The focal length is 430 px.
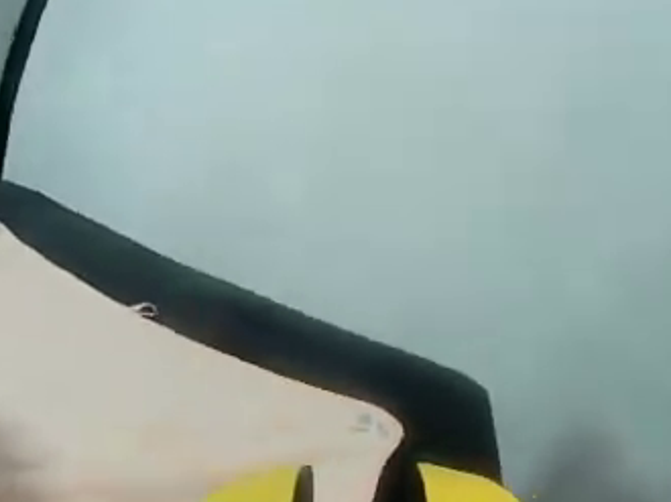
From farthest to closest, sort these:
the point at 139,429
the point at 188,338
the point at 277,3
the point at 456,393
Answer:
the point at 277,3
the point at 456,393
the point at 188,338
the point at 139,429

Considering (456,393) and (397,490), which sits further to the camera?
(456,393)

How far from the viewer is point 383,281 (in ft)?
2.159

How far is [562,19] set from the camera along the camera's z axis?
20.77 inches

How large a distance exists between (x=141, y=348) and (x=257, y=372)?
133mm

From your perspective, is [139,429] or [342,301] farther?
[342,301]

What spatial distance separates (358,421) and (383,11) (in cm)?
59.4

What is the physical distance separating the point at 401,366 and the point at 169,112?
0.603 metres

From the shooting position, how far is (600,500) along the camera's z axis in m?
0.591

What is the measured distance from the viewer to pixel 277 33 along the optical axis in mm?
658

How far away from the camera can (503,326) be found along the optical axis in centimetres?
61.2

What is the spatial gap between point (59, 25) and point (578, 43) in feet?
3.629

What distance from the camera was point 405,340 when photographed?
0.660 meters

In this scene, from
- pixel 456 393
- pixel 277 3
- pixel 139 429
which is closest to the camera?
pixel 139 429

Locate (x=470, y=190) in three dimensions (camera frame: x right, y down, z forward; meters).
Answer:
(0.197, -0.091, 0.603)

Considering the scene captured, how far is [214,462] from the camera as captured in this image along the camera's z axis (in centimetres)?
30.3

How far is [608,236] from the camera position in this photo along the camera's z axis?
0.547 meters

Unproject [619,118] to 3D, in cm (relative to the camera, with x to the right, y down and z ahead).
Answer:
(42.0, -20.6, 52.1)

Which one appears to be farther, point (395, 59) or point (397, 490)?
point (395, 59)

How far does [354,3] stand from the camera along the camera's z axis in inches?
24.31

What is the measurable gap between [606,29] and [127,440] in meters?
0.800

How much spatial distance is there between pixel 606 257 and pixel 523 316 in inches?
6.30

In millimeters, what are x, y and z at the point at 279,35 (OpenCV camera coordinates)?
(-99, -364, 658)
